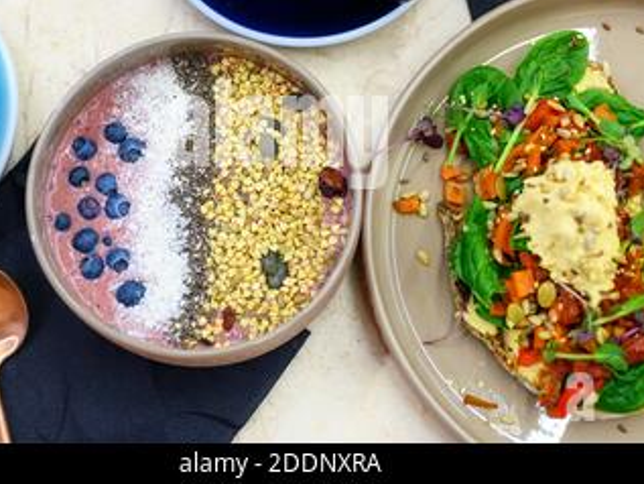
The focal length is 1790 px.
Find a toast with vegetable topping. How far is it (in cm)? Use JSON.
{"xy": [557, 230], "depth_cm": 77.3}
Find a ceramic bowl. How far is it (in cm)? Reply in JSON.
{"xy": [55, 141], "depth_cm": 81.0}
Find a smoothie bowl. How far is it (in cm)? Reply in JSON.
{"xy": [194, 202], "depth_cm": 82.5}
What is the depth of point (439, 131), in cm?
82.7
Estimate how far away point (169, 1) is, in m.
0.847
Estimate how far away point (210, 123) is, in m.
0.831
